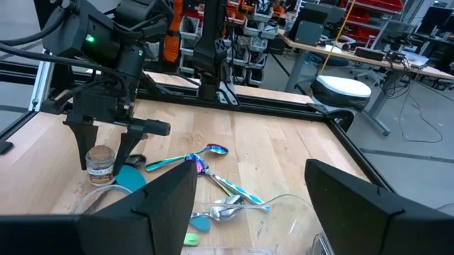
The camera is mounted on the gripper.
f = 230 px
Input: The spice jar @ column 99, row 165: still ahead of the fingertips after they advance 47 cm in the direction they face? Answer yes or no.
Output: No
Input: Relative to where the hand is now, is the spice jar @ column 99, row 165 left or right?
Output: left
